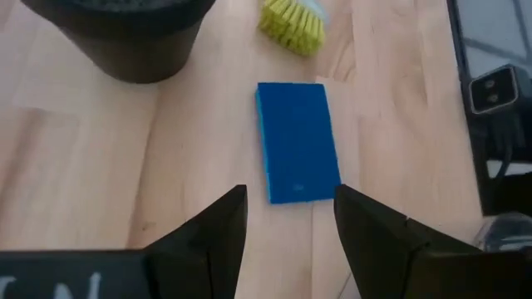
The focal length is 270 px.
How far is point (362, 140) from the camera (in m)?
0.26
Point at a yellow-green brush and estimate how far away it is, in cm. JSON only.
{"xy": [293, 17], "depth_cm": 23.9}
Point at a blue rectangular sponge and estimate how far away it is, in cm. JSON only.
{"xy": [294, 117], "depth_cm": 23.3}
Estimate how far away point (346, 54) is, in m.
0.29
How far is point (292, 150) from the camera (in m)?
0.22
